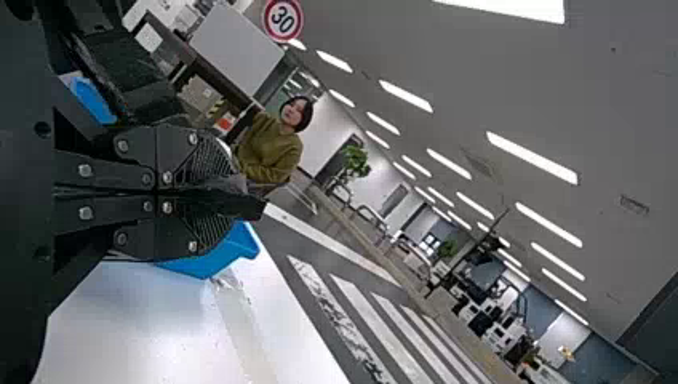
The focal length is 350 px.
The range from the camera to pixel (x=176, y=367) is 0.314 meters.
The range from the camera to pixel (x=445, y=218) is 7.622 meters.
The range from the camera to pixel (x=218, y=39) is 1.493 meters.
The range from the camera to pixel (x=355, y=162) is 7.449 meters.
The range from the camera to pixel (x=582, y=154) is 3.502 meters.
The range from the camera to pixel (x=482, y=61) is 3.421 meters.
